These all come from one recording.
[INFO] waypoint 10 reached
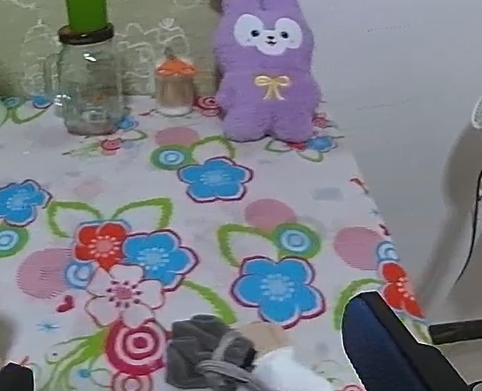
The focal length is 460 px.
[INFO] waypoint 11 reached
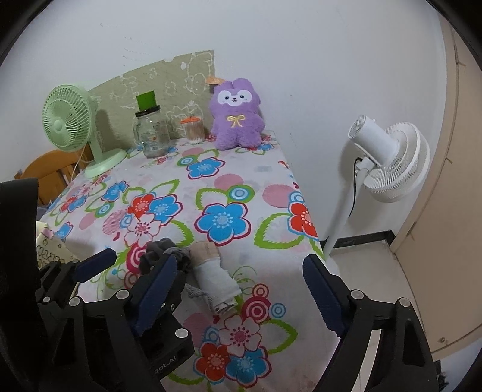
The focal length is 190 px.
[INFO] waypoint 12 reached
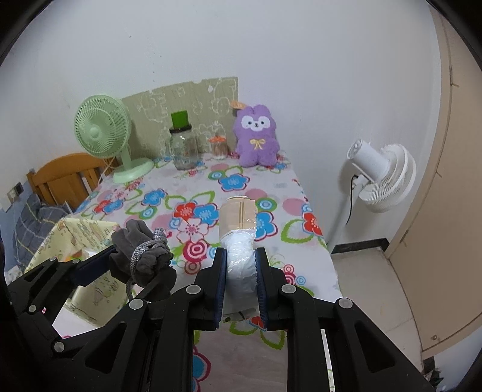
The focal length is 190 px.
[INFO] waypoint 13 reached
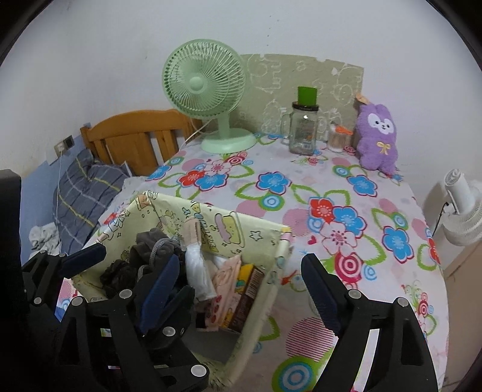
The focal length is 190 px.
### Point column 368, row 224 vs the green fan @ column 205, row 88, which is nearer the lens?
point column 368, row 224

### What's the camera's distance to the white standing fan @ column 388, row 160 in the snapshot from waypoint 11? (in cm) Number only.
40.1

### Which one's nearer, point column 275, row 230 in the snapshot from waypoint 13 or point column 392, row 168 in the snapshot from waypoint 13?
point column 275, row 230 in the snapshot from waypoint 13

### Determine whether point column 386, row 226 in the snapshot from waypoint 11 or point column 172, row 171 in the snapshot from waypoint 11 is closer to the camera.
point column 172, row 171 in the snapshot from waypoint 11

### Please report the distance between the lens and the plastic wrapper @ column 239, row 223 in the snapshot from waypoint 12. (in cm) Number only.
12.8

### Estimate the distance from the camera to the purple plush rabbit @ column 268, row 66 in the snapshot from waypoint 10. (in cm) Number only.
56.2

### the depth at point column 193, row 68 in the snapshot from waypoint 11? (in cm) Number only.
43.1

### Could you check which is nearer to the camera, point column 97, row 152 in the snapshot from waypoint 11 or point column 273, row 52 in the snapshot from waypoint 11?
point column 273, row 52 in the snapshot from waypoint 11

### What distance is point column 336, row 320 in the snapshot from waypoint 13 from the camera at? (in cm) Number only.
6.1

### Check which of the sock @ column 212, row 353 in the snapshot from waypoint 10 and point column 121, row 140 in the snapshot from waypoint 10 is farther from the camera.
point column 121, row 140 in the snapshot from waypoint 10

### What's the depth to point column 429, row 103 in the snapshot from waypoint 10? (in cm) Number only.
74.8

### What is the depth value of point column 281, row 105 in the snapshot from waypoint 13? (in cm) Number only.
52.7

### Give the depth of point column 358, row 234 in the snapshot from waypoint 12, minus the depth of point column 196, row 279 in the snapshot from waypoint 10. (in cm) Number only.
61.4

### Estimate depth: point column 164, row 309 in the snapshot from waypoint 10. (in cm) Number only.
35.5

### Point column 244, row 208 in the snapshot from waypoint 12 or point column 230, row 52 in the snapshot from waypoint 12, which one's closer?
point column 244, row 208 in the snapshot from waypoint 12

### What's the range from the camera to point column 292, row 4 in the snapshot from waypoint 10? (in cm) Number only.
60.2

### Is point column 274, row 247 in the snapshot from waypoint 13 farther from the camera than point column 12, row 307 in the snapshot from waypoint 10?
nope

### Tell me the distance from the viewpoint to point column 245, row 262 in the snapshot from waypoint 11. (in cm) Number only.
20.8

